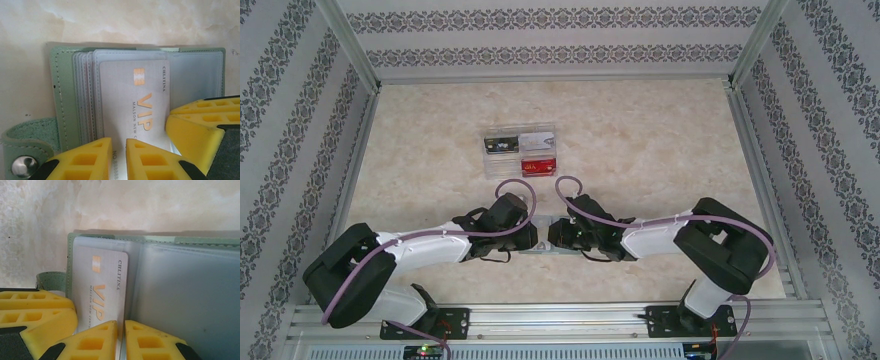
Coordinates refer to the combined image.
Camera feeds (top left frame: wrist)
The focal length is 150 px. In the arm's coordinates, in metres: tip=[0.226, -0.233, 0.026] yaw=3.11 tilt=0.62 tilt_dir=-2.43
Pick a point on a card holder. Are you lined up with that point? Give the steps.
Card holder: at (63, 93)
Going straight down, the gripper lands at: (116, 143)
Error right in the image: about -0.031 m
Error up in the image: about 0.033 m
Image right, in the arm's axes = (cos(yaw), sin(yaw)) = (cos(3.11), sin(3.11)) = (-1.000, 0.032)
Image up, in the arm's axes = (-sin(yaw), cos(yaw)) = (-0.032, -1.000)
Move = error right * image right + error up * image up = -0.031 * (-1.000, 0.032) + 0.033 * (-0.032, -1.000) = (0.030, -0.034) m
New position = tip + move = (0.226, -0.233) + (0.030, -0.034) = (0.256, -0.267) m
Length of the move = sqrt(0.030^2 + (-0.034)^2) = 0.045 m
Lined up (within 0.02 m)? 0.045 >= 0.02, so no
